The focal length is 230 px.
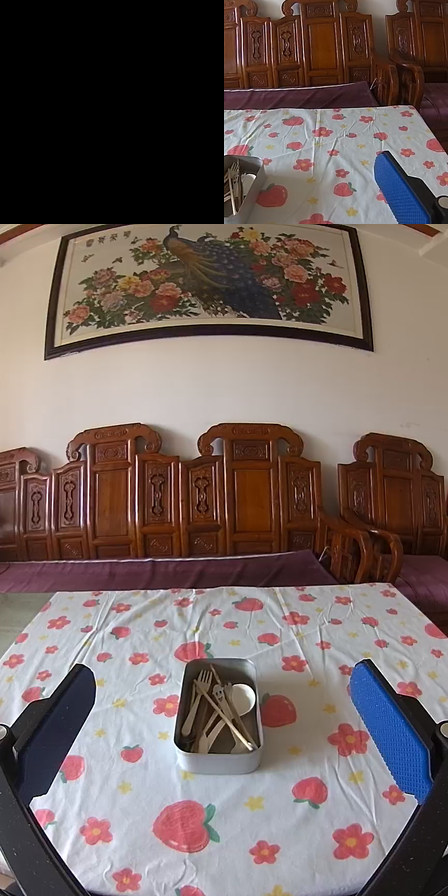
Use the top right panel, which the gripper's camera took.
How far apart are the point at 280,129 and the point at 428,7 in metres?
1.34

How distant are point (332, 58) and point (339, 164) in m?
1.01

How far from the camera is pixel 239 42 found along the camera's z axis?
1.47m

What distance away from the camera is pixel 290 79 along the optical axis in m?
1.52

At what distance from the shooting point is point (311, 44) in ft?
4.86

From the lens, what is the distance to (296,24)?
1.46 metres

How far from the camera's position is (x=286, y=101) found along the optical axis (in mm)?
1278

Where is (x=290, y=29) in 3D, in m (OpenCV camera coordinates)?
(-0.296, -0.558, 1.461)

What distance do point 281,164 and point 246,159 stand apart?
0.10 m

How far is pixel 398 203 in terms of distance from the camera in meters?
0.10

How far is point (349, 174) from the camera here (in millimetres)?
576

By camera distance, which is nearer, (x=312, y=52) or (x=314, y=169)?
(x=314, y=169)

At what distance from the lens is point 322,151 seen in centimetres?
67.0

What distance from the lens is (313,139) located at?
2.400ft

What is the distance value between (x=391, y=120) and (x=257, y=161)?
0.51 meters

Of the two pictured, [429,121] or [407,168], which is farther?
[429,121]

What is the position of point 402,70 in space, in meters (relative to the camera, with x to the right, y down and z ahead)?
(0.350, -0.203, 1.130)

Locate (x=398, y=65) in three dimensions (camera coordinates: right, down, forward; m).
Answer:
(0.325, -0.225, 1.123)

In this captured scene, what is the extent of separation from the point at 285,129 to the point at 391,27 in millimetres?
1089

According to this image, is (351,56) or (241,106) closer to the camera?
(241,106)

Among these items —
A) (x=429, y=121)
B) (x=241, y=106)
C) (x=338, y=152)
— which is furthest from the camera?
(x=241, y=106)

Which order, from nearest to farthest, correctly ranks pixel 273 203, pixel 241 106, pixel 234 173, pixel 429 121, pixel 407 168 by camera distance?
pixel 273 203
pixel 234 173
pixel 407 168
pixel 429 121
pixel 241 106

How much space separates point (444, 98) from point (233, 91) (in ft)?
4.45
